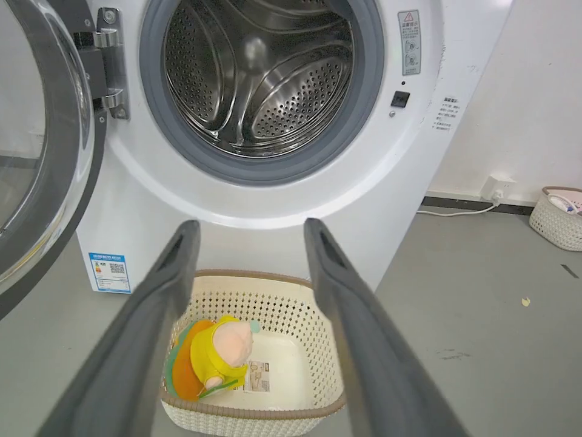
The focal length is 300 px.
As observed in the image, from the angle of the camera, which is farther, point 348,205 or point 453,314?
point 453,314

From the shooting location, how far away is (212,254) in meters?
0.558

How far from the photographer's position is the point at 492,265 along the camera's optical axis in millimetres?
1009

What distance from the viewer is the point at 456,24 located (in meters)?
0.401

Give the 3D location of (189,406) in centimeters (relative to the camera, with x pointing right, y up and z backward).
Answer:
(-12.8, -23.8, -34.9)

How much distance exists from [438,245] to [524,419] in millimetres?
548

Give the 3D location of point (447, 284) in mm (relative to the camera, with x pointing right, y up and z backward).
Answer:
(453, -192, -889)

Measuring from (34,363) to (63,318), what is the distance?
101mm

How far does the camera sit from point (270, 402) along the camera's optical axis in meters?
0.510

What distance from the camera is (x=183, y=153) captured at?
0.469m

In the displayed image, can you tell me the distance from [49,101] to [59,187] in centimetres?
8.9

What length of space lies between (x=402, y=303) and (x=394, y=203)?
0.369m

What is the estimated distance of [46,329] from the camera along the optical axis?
20.58 inches

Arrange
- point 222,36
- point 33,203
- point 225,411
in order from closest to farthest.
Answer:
point 33,203, point 225,411, point 222,36

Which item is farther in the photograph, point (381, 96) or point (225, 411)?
point (381, 96)

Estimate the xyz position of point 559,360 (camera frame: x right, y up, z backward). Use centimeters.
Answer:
(65.9, -34.8, -73.5)

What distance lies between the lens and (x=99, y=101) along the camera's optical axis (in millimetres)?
367

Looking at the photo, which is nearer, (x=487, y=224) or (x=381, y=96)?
(x=381, y=96)

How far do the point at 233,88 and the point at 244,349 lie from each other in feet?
2.076

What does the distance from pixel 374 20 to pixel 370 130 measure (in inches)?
5.81

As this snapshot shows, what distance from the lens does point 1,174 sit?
280mm

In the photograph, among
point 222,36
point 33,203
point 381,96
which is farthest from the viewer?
point 222,36

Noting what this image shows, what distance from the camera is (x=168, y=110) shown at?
0.431 meters
